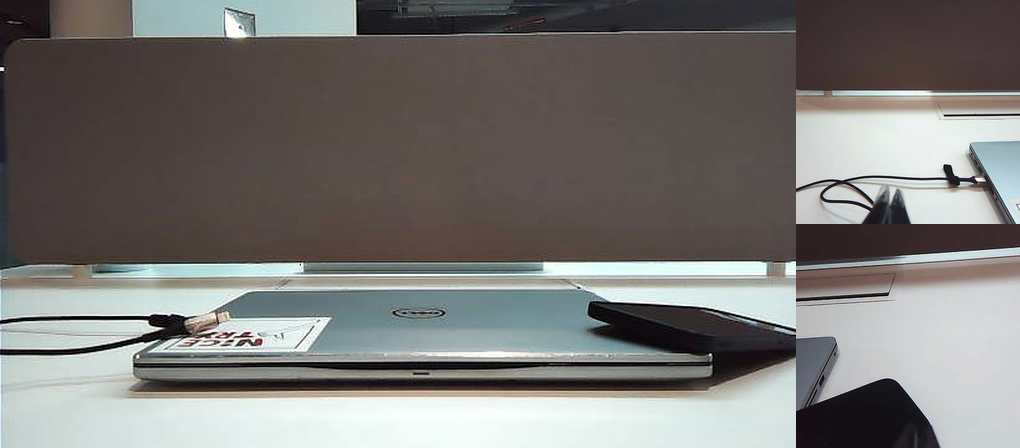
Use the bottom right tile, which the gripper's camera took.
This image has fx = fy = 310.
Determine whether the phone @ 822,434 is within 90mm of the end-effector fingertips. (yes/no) no
